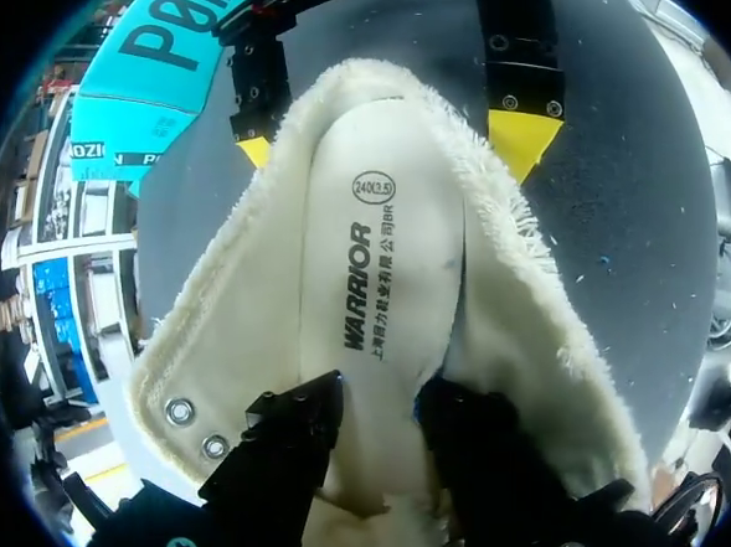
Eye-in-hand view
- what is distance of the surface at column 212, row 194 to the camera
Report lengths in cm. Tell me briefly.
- Somewhere near 18.3 centimeters.
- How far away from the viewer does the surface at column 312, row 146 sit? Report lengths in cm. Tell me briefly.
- 8.7 centimeters or so.
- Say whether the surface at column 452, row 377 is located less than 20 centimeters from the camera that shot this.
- Yes
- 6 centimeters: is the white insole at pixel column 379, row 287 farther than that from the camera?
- Yes
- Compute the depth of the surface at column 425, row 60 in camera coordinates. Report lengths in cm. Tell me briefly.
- Looks like 9.5 centimeters.
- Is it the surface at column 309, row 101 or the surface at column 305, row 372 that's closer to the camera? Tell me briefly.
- The surface at column 309, row 101 is nearer the lens.
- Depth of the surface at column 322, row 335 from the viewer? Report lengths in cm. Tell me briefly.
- Estimated at 10.2 centimeters.
